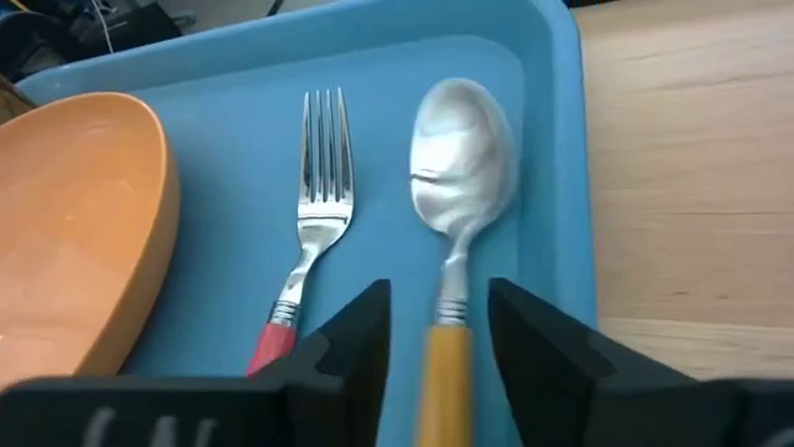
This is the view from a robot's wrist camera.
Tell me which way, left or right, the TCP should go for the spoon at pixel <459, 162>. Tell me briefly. Right.
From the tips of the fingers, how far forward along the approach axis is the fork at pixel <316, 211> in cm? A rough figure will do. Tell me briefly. 7cm or so.
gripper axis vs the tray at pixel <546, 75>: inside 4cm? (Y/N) N
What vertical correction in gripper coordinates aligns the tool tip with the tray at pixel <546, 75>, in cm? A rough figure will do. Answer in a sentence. Shift 6cm up.
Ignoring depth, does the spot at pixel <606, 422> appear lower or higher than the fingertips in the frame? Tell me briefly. The spot at pixel <606, 422> is lower in the frame.
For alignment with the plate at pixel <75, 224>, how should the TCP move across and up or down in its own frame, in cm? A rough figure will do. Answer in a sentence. It's 19cm to the left and 2cm down.
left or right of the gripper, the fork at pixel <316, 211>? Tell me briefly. Hmm, left.
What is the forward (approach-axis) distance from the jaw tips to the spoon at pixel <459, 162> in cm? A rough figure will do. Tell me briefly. Roughly 5cm ahead of the tips.
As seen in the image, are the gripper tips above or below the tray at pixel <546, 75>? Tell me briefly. The gripper tips appear below the tray at pixel <546, 75> in the image.
